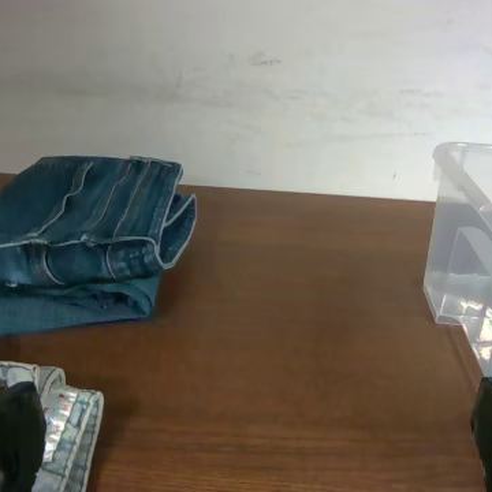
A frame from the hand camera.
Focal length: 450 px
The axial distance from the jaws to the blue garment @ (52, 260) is 23.5 cm.
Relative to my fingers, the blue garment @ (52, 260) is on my left.
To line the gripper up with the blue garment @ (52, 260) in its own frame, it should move 16.4 cm left and 9.0 cm down.
